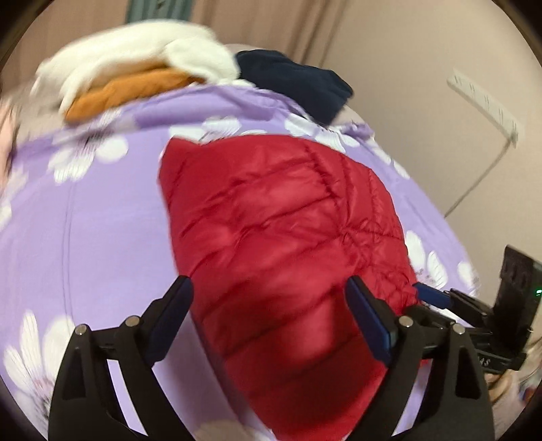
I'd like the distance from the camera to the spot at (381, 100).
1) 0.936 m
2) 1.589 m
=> 1
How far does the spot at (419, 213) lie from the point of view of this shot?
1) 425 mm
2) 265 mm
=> 1
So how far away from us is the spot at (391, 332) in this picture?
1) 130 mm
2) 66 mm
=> 2
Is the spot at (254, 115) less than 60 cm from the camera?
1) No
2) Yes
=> 2
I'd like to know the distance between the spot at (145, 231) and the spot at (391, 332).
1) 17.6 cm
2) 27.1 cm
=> 2
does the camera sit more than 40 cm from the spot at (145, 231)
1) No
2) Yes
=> 1
